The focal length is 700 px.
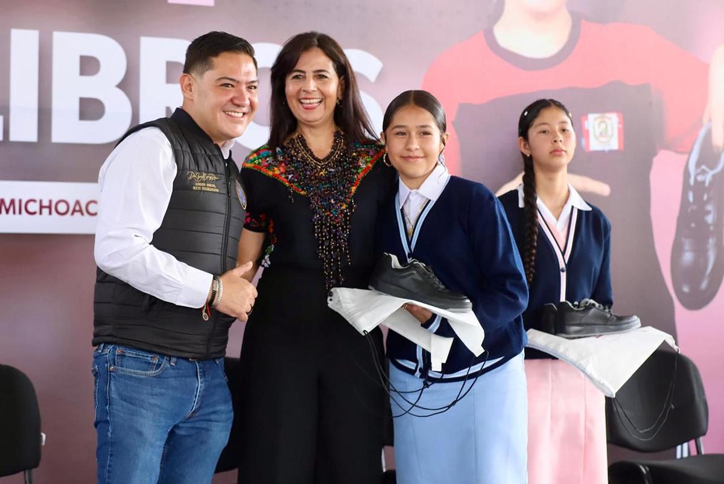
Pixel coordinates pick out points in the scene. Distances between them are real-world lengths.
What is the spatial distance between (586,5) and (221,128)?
249 cm

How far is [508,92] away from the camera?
3793mm

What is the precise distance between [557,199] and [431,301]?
1180mm

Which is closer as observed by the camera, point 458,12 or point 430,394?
point 430,394

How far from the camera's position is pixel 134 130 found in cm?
215

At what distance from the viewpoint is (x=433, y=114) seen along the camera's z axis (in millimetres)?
2406

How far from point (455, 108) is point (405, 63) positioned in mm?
362

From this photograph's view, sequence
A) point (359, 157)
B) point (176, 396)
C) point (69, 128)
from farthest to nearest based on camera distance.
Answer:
point (69, 128) > point (359, 157) > point (176, 396)

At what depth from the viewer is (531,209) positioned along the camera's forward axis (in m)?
2.94

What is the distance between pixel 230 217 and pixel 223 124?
31 centimetres

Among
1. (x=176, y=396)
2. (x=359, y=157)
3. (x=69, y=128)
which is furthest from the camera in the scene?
(x=69, y=128)

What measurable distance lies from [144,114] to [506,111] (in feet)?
6.15

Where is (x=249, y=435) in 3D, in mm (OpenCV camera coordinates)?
(-391, 673, 2438)

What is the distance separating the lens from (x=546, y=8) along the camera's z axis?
150 inches

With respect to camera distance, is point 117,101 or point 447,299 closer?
point 447,299

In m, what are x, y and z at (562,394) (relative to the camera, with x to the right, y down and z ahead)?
(0.81, 0.61, 2.81)

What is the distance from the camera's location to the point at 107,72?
10.9 feet

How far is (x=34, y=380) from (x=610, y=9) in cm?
356

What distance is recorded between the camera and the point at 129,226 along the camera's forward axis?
6.52 feet

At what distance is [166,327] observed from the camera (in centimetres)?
211

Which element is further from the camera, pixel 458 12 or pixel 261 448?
pixel 458 12

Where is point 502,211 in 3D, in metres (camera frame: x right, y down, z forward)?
(0.47, -0.10, 2.36)

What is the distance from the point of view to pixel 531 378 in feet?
9.22
